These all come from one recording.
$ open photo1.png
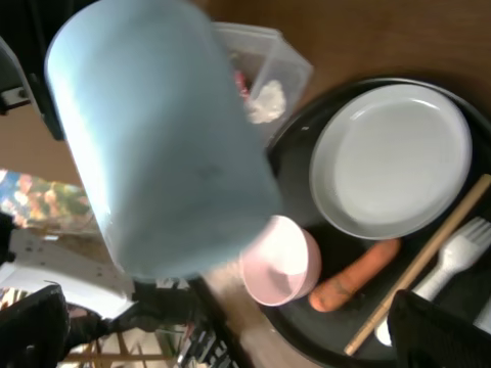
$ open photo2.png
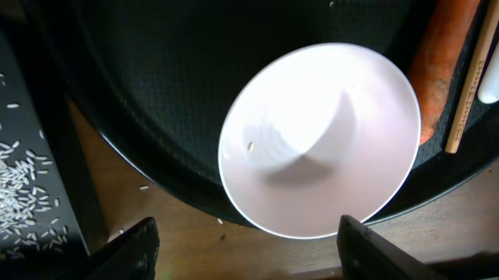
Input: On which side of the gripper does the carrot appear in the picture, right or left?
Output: right
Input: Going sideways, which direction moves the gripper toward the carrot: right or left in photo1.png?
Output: right
